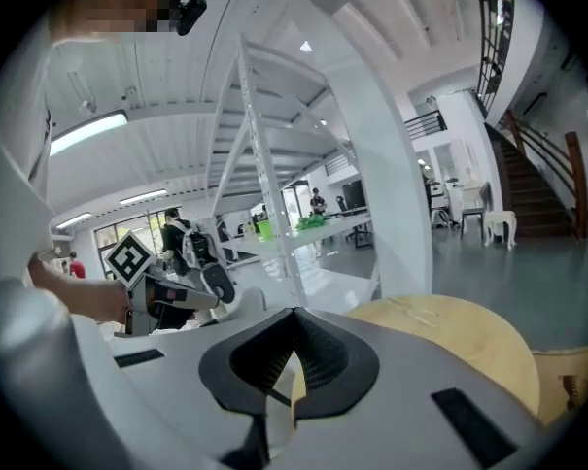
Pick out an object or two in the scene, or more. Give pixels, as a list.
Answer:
- table [457,326]

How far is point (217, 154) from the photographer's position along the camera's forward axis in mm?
1172

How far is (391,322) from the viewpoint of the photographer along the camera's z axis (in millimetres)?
361

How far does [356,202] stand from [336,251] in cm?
100.7

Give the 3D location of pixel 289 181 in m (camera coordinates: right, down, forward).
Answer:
(-0.044, -0.476, 1.252)

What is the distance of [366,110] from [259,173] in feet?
1.776

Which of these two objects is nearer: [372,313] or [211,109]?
[372,313]

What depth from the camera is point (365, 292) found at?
27.80 inches

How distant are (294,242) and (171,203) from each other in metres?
4.694

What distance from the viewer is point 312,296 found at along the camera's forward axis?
2.828 ft

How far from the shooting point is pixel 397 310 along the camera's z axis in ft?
1.301

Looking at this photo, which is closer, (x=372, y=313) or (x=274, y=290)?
(x=372, y=313)

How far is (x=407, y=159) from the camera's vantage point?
418 mm

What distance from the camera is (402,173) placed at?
1.473 feet

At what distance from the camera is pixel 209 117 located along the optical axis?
1.630 meters

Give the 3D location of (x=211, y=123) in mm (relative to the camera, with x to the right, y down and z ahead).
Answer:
(-1277, -1696, 1766)

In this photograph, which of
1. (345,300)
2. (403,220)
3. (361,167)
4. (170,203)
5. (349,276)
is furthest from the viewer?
(170,203)

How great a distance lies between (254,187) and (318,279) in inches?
36.33
